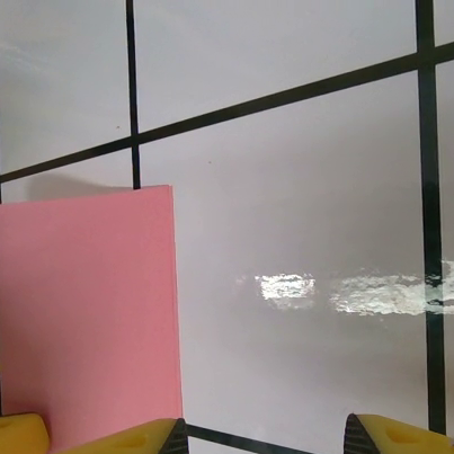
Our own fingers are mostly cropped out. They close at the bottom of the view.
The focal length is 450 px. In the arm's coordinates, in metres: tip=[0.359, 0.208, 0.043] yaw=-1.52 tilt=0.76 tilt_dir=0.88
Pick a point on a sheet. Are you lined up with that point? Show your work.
Sheet: at (85, 315)
Spot straight below the gripper: (331, 405)
Gap right in the image ≈ -0.097 m
Gap up in the image ≈ 0.022 m
Image right, in the arm's axes = (cos(yaw), sin(yaw)) = (cos(-1.52), sin(-1.52)) = (0.051, -0.999)
Image up, in the arm's axes = (-sin(yaw), cos(yaw)) = (0.999, 0.051)
Move = gap right × image right + gap up × image up = -0.097 × (0.051, -0.999) + 0.022 × (0.999, 0.051) = (0.017, 0.098) m
New position = tip + move = (0.359, 0.208) + (0.017, 0.098) = (0.376, 0.306) m
Distance to move = √(0.017² + 0.098²) = 0.099 m
Lined up (within 0.02 m)? 0.099 ≥ 0.02, so no
